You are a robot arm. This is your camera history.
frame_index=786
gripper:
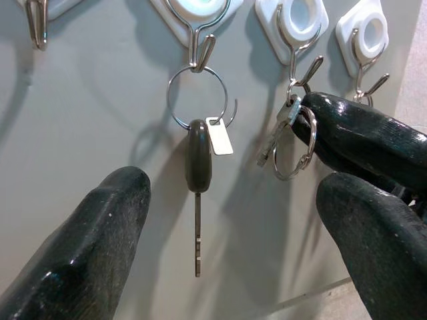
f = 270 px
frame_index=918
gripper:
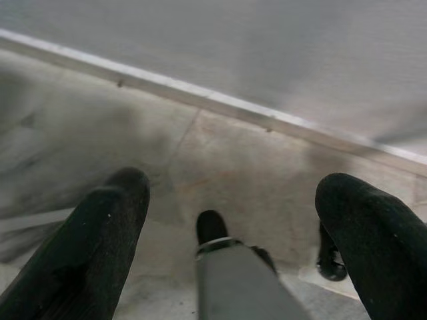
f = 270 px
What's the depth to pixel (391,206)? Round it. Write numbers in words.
Three inches.

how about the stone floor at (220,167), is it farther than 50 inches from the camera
No.

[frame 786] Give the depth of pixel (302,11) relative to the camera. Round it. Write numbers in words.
Six inches.

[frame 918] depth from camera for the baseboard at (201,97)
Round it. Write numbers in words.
Twenty-three inches.

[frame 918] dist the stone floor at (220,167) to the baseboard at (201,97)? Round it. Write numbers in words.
Six inches.

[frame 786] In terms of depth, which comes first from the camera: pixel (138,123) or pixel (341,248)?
Pixel (341,248).

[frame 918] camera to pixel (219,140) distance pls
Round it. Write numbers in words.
Twenty-five inches.

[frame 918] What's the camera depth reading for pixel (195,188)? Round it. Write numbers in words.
Twenty-five inches.

